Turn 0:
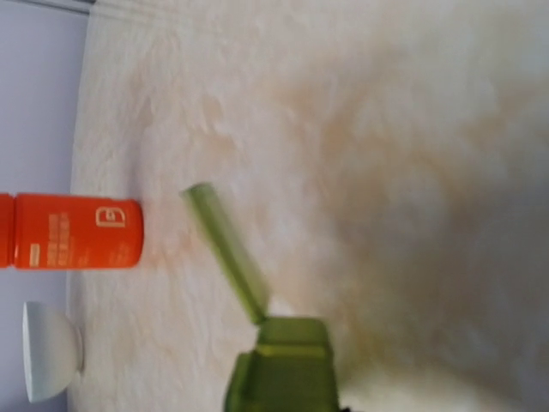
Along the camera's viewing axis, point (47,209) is 270 millimeters out.
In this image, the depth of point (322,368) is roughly 90 millimeters.
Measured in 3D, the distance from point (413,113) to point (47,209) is 242 millimeters.
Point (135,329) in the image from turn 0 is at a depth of 315 millimeters.
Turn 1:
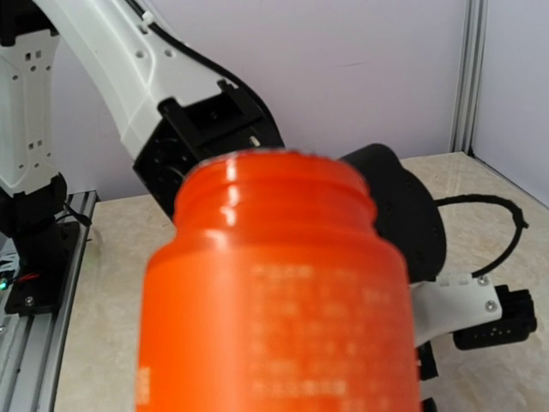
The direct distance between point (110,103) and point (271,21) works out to 512 millimeters.
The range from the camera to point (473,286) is 257 millimeters.
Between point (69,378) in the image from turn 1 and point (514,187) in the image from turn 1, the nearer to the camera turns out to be point (69,378) in the image from turn 1.
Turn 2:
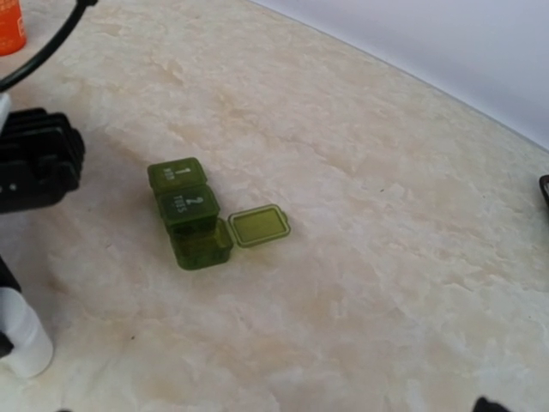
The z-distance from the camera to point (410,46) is 541 millimeters.
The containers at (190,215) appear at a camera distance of 301 millimeters.
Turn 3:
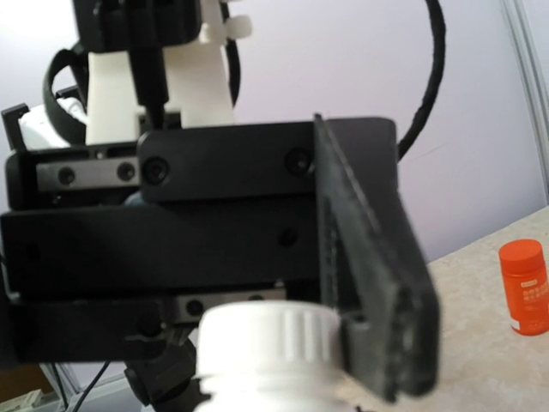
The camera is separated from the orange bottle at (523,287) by 453 millimeters.
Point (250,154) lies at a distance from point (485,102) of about 783 millimeters.
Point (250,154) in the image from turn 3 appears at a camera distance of 120 millimeters.
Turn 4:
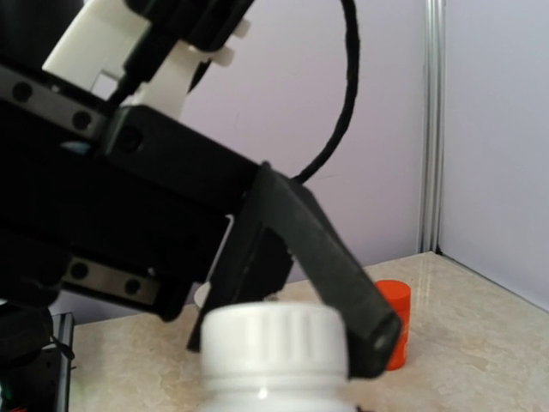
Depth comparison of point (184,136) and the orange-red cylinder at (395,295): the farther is the orange-red cylinder at (395,295).
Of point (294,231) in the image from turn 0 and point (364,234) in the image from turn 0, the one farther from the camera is point (294,231) in the image from turn 0.
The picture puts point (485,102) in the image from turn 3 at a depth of 762 millimeters.
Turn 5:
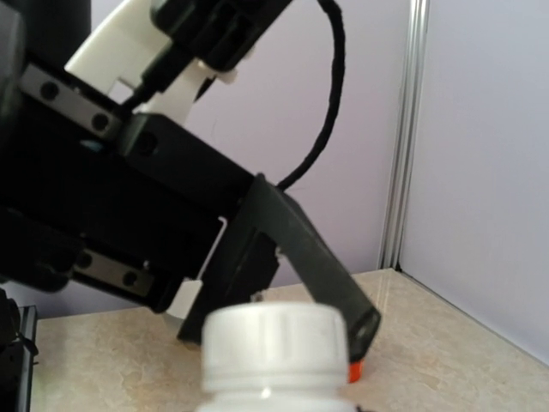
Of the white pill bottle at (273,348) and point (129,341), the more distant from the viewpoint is point (129,341).
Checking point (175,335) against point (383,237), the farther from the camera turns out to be point (383,237).
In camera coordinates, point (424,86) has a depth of 858 millimeters.
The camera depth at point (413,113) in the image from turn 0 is 118 millimeters.
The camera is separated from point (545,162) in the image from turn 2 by 466 millimeters.
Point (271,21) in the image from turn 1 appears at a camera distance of 693 millimeters.
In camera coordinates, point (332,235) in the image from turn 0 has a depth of 144 millimeters.
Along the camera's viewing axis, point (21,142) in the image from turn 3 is 386 millimeters out.
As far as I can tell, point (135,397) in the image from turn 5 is 506 millimeters from the camera.
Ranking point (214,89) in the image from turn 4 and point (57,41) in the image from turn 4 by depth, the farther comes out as point (214,89) in the image from turn 4.
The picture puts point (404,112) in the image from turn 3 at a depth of 741 millimeters.
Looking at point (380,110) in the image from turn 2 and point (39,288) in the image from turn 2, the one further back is point (380,110) in the image from turn 2.
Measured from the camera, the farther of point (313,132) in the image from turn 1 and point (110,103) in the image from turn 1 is point (313,132) in the image from turn 1.
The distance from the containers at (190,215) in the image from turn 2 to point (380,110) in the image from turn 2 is 263 millimeters.
